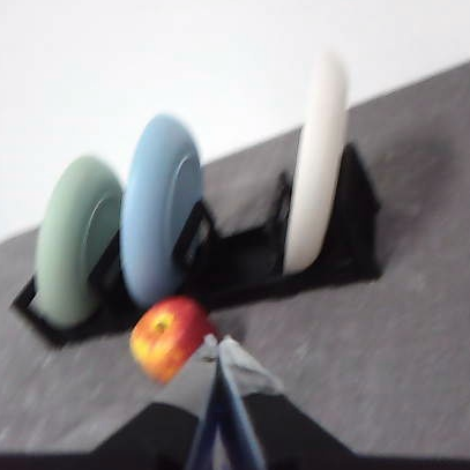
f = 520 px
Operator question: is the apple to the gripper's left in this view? yes
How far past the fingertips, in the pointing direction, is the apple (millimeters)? 261
